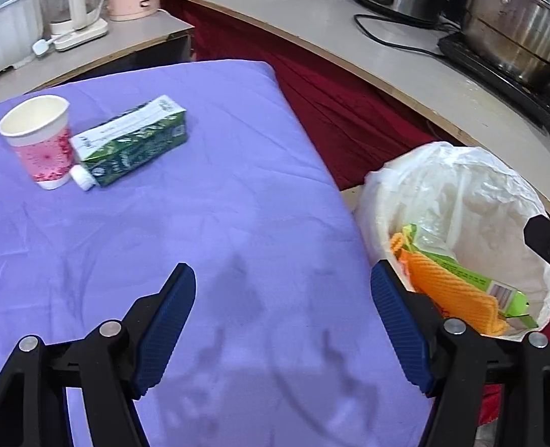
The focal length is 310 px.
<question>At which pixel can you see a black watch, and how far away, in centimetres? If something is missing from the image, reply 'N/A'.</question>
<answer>N/A</answer>
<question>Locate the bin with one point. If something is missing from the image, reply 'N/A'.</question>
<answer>(524, 214)</answer>
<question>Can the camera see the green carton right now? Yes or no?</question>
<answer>Yes</answer>
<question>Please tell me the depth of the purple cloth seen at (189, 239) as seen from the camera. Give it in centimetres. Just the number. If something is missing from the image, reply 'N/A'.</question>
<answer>26.6</answer>
